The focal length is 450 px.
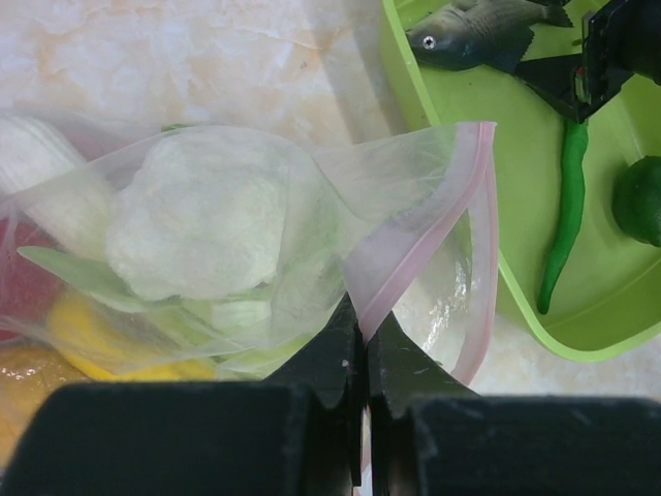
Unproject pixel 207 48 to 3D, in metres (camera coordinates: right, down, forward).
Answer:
(-0.097, -0.159, 0.361)

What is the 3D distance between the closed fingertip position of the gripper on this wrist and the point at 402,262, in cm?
3.4

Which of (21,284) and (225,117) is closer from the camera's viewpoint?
(21,284)

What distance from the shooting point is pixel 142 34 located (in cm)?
35.2

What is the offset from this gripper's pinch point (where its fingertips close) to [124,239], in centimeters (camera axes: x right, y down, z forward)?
(-12.7, -2.4, 11.2)

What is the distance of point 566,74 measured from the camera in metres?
0.38

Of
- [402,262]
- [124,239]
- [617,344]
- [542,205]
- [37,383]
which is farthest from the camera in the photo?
[542,205]

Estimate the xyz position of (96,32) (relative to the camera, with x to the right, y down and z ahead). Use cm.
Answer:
(-17.5, -16.1, 34.5)

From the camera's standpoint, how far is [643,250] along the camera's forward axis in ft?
1.37

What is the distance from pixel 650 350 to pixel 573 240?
14.9 centimetres

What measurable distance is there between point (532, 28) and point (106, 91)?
1.283 feet

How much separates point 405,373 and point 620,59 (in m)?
0.35

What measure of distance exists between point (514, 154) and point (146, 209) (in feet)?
1.05

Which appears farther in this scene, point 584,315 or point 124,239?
point 584,315

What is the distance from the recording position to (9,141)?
29.8cm

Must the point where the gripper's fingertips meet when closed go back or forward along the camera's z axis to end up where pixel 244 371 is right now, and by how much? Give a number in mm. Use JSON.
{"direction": "forward", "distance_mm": 151}

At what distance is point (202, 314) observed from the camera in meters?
0.28

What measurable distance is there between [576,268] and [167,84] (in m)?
0.39

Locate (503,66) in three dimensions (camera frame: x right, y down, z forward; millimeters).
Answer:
(160, -167, 399)

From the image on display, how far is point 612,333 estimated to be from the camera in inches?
13.29

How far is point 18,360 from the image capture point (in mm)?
290

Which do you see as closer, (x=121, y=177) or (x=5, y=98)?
(x=121, y=177)

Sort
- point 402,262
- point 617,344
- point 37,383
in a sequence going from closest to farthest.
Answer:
point 402,262 → point 37,383 → point 617,344

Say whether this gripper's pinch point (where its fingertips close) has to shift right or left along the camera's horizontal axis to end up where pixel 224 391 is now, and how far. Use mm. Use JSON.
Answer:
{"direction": "left", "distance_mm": 19}

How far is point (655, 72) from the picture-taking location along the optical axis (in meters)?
0.29

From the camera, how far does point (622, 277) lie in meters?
0.41

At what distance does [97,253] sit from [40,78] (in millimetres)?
152
